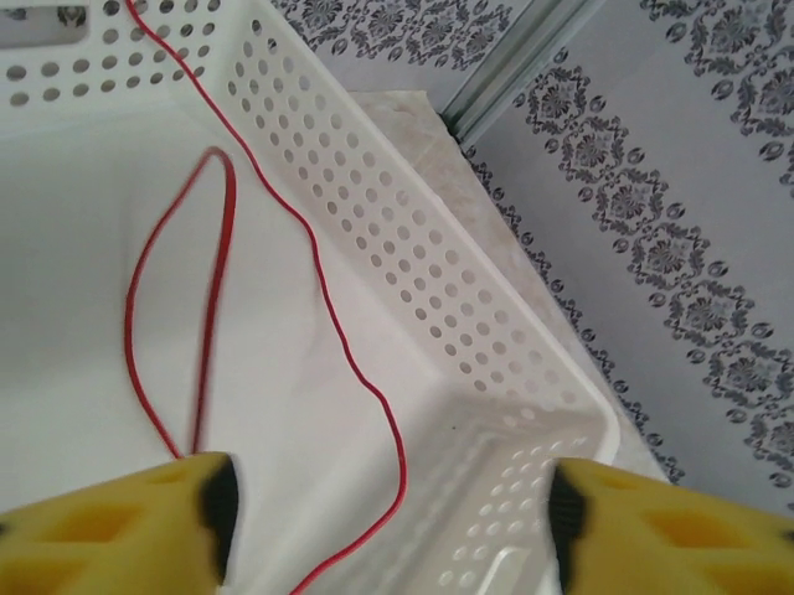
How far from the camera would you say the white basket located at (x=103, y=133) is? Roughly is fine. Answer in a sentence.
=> Its depth is about 267mm.
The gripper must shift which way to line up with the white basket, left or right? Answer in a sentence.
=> It's left for the white basket.
